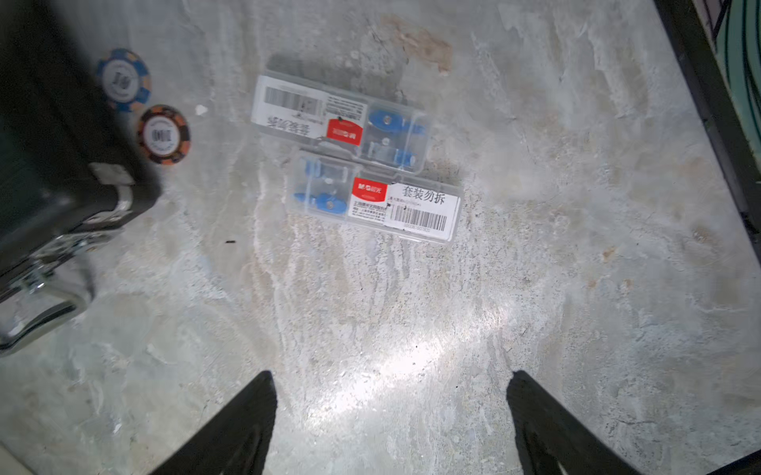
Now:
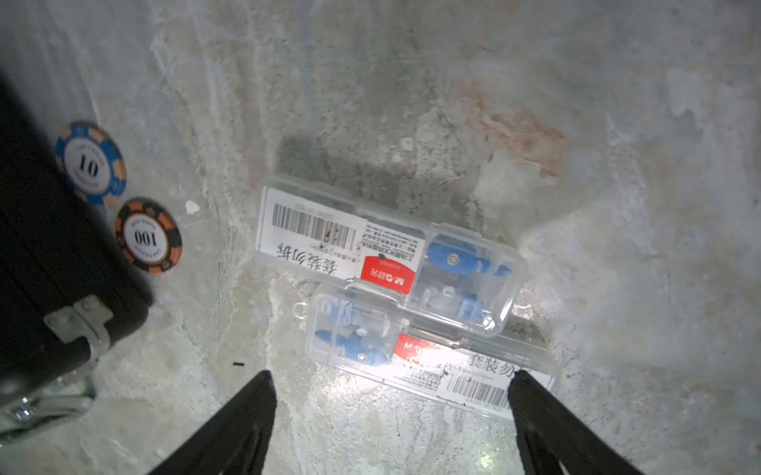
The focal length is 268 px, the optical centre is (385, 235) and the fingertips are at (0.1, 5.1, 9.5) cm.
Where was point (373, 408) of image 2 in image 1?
[340, 266]
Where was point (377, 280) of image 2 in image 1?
[337, 136]
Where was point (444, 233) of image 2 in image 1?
[379, 103]
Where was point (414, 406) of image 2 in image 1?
[372, 259]
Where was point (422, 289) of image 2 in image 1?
[368, 144]
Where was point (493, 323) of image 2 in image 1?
[417, 164]
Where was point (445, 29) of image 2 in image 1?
out of view
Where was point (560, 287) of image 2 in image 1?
[461, 147]
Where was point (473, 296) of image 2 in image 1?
[402, 146]
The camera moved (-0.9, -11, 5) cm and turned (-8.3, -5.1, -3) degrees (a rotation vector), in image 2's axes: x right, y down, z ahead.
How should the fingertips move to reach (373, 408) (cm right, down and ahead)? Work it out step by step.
Same point in image 1: (340, 266)
Lens distortion: small
Corrected for the turn = (340, 266) rotated by (8.3, 5.1, 3) degrees = (364, 225)
Shift in y = 225 - 408 = -183 px
Pixels from centre = 225 - 235 = -10 px
Depth = (focal length · move down - pixels from centre · move ahead) / shift = (268 · (-11) - (-10) · 5) / (-183) = (-2948 - (-50)) / (-183) = -2898 / (-183) = 15.8 cm
Right of the camera ≈ -0.7 cm
Down from the camera ≈ 9.6 cm
Offset = (right, down, depth) - fingertips = (-0.7, 9.6, 15.8) - (0.1, 5.1, 9.5) = (-0.8, 4.5, 6.3) cm
Is that point where the fingertips would close? no
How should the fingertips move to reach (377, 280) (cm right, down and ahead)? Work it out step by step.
Same point in image 1: (337, 136)
Lens distortion: small
Corrected for the turn = (337, 136) rotated by (8.3, 5.1, 3) degrees = (365, 89)
Shift in y = 89 - 280 = -191 px
Pixels from centre = 89 - 235 = -146 px
Depth = (focal length · move down - pixels from centre · move ahead) / shift = (268 · (-11) - (-146) · 5) / (-191) = (-2948 - (-730)) / (-191) = -2218 / (-191) = 11.6 cm
Right of the camera ≈ -0.4 cm
Down from the camera ≈ 1.8 cm
Offset = (right, down, depth) - fingertips = (-0.4, 1.8, 11.6) - (0.1, 5.1, 9.5) = (-0.5, -3.3, 2.1) cm
Is that point where the fingertips would close? no
